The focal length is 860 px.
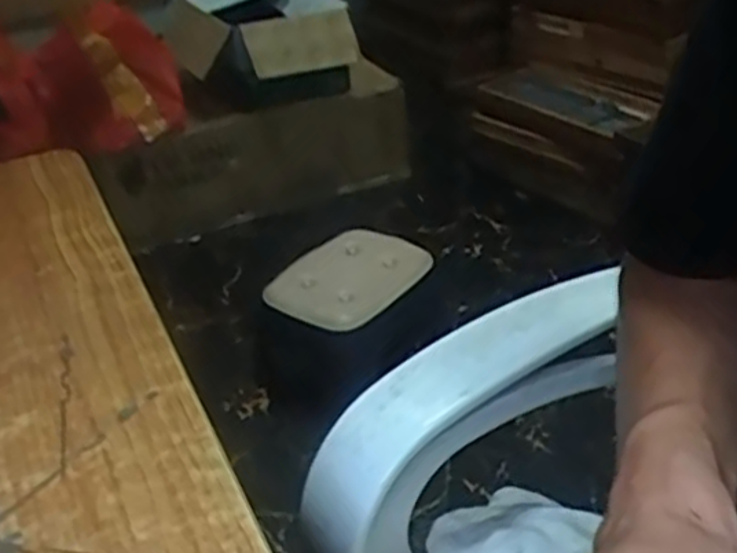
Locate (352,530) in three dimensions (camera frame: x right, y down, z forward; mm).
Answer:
(-9, 140, 475)

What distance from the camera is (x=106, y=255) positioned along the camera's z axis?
482 mm

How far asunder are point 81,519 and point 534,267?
5.222 feet

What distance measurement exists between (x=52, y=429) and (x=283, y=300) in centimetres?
107.9

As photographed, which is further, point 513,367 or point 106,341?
point 513,367

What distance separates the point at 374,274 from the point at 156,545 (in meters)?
1.213

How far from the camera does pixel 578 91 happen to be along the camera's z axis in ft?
6.989

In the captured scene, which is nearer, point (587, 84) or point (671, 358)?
point (671, 358)

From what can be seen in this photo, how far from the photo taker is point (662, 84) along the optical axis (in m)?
1.933

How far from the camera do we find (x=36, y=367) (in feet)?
1.314

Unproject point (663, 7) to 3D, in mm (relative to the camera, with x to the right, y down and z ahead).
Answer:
(682, -622, 2010)

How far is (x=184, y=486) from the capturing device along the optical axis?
0.333 m

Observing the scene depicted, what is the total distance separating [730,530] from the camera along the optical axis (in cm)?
26.5

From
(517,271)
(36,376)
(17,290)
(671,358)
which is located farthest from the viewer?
(517,271)

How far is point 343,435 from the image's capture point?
1.612 feet

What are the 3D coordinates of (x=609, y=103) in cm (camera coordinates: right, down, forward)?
(56.2, -40.2, 202.4)

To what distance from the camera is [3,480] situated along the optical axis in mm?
342

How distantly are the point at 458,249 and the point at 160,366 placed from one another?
5.064 feet

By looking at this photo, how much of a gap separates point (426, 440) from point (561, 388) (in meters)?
0.122

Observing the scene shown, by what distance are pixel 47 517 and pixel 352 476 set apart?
191 mm

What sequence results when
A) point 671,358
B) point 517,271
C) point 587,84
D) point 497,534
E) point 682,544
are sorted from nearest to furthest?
point 682,544
point 671,358
point 497,534
point 517,271
point 587,84

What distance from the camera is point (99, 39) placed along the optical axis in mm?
1935

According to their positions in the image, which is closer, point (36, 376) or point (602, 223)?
point (36, 376)
